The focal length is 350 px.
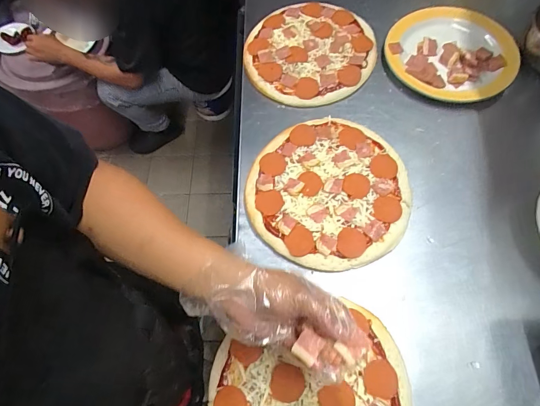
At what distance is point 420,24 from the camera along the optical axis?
2.430 feet

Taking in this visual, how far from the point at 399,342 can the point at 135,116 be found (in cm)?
136.0

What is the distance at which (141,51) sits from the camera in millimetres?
1457

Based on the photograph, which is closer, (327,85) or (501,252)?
(501,252)

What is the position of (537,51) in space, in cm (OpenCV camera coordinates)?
(52.1, -29.5, 67.6)

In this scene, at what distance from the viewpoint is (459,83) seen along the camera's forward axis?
673 millimetres

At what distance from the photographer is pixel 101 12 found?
1.414m

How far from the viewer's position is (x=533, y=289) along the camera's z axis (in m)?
0.501

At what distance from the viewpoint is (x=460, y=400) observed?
45.8cm

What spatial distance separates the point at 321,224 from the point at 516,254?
300mm

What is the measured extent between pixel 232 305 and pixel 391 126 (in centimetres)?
46.4

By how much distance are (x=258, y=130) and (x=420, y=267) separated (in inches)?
14.63

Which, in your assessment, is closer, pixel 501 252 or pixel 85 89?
pixel 501 252

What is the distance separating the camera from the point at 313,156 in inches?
23.31

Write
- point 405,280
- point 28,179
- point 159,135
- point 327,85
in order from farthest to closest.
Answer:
point 159,135 → point 327,85 → point 405,280 → point 28,179

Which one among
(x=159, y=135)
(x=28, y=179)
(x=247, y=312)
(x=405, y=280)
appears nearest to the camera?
(x=28, y=179)

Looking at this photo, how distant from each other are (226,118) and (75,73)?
0.660m

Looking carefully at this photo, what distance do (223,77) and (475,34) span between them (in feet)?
3.014

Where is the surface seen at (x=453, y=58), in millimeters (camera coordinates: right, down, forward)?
(370, -292, 700)

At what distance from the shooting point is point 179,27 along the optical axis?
51.51 inches

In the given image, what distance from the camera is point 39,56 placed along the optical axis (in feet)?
4.038

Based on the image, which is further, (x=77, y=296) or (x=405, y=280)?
(x=405, y=280)

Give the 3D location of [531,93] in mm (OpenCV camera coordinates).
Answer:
(531, -221, 703)
